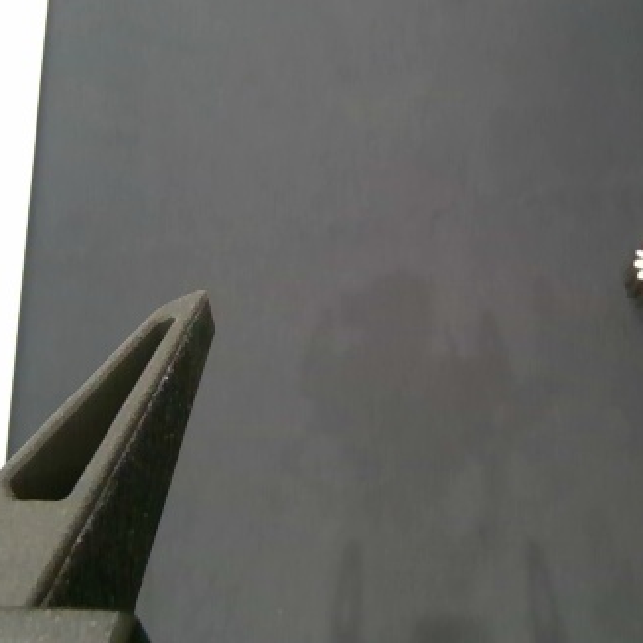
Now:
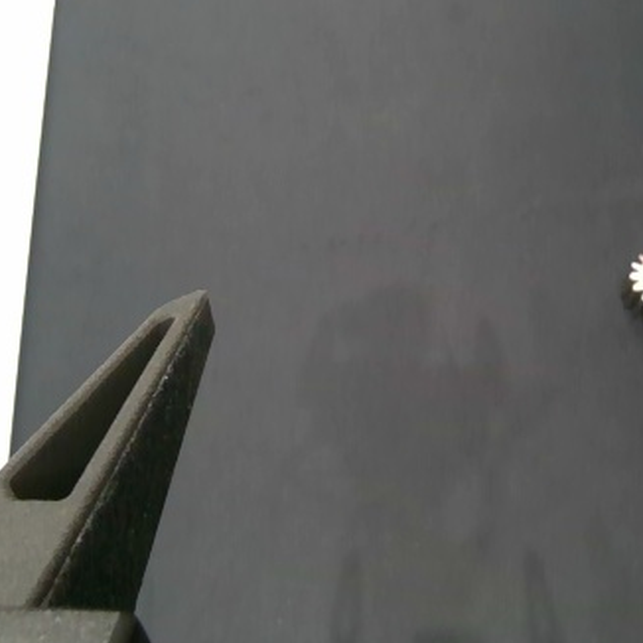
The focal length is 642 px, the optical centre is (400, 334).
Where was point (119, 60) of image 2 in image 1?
[115, 46]
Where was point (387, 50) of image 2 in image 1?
[388, 34]
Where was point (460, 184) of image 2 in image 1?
[462, 171]
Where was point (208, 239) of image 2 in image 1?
[206, 228]
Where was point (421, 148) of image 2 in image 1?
[422, 135]
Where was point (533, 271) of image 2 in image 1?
[536, 259]
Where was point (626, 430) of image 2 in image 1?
[629, 421]
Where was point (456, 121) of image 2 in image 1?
[458, 107]
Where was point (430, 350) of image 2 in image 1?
[432, 339]
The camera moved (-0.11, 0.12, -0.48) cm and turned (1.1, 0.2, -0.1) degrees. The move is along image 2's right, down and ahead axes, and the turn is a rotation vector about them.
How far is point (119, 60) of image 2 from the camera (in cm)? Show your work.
In image 1: (115, 46)
Lens distortion: small
Without the rotation = (115, 46) rotated by (-1.1, -0.2, 0.1) degrees = (115, 60)
Disparity in x = 115 - 119 = -4 px, too small to triangulate
Estimated depth ~ 53.6 cm
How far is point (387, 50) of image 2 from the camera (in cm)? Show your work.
In image 1: (388, 34)
Lens distortion: small
Without the rotation = (388, 34) rotated by (-1.1, -0.2, 0.1) degrees = (386, 49)
Disparity in x = 386 - 387 = -1 px, too small to triangulate
Estimated depth ~ 52.4 cm
